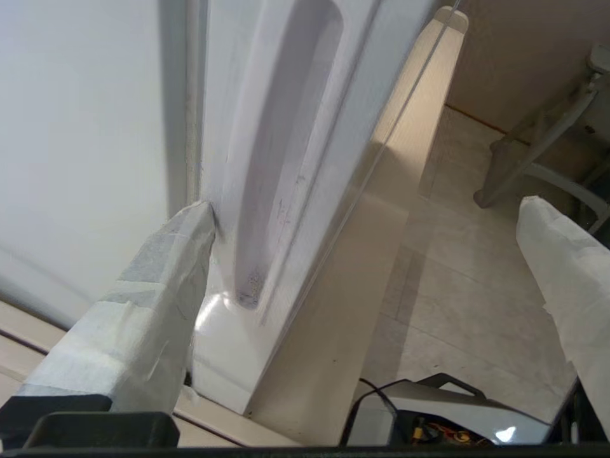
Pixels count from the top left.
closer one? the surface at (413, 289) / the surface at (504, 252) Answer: The surface at (413, 289)
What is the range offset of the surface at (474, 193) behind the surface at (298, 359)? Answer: 1.44 m
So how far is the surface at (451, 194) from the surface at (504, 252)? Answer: 0.33 m
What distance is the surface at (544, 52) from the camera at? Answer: 1.52 m
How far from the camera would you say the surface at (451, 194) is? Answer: 1.75 m
